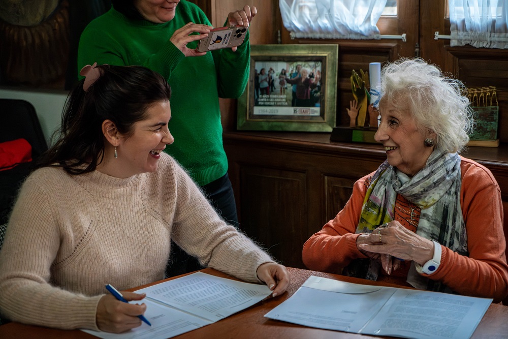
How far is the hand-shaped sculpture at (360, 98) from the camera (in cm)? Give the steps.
Edge pixels: (359, 69), (364, 126)
True size ~ 27.0 cm
Size in the image = sqrt((364 - 359)**2 + (126 - 69)**2) = 57 px
Focal length ~ 570 px
Distance from the camera = focal length * true size / size in the image = 570 * 27.0 / 57 = 270.0 cm
